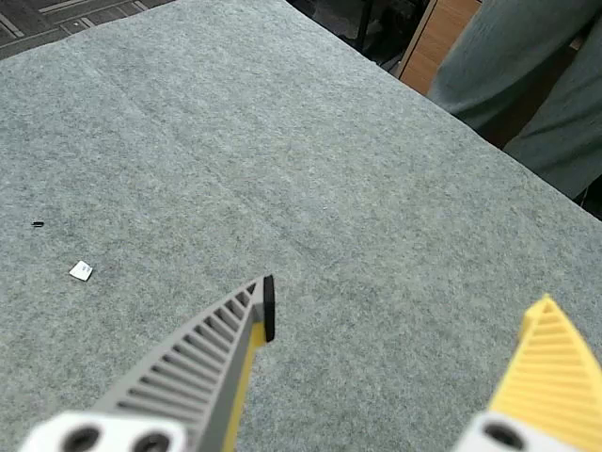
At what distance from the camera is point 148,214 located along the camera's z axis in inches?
14.22

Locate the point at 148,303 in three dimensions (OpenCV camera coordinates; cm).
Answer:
(-10.8, 6.2, 32.3)

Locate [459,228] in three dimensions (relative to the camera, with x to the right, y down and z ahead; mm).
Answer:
(169, 7, 431)

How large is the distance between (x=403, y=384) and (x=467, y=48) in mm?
760

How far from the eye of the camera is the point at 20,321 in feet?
0.973

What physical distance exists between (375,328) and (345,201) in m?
0.125

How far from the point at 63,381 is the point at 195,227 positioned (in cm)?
14.6

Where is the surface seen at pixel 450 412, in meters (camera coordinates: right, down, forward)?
(0.123, 0.148, 0.332)

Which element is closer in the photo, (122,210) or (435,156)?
(122,210)

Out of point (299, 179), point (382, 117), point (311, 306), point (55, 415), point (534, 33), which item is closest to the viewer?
point (55, 415)

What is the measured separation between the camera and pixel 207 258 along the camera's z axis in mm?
353

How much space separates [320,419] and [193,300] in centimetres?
12.8

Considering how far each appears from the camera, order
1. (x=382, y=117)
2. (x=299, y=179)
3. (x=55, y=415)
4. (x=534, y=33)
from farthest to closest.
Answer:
(x=534, y=33) → (x=382, y=117) → (x=299, y=179) → (x=55, y=415)

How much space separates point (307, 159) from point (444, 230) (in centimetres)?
15.4

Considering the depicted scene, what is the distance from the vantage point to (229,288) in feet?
1.127

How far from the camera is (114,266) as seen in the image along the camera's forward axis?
1.088ft

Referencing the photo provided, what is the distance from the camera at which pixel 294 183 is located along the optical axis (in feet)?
1.360

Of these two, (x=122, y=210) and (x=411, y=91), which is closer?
(x=122, y=210)

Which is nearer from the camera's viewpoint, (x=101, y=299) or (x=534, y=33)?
(x=101, y=299)

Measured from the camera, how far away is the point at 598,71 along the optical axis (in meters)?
0.739

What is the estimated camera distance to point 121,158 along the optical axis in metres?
0.385

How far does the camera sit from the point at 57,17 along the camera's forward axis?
147.0 cm
